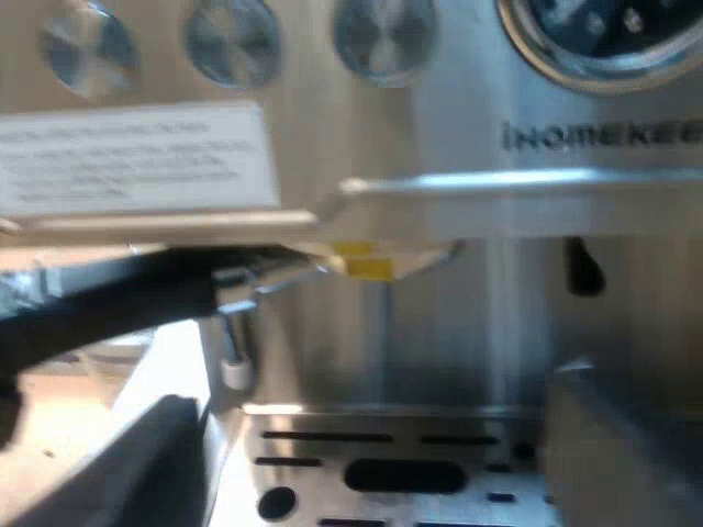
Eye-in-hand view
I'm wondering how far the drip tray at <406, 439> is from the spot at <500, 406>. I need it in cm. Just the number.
4.9

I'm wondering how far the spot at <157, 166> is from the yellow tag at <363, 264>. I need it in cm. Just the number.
6.9

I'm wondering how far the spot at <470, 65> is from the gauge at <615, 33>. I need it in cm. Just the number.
2.8

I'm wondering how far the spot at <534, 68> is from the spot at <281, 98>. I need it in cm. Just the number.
5.1

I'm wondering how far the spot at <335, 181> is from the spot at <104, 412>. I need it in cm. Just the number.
35.1

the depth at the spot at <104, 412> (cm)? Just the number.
44.3

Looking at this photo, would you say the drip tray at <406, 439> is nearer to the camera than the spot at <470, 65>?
no

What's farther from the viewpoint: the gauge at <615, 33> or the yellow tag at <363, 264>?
yellow tag

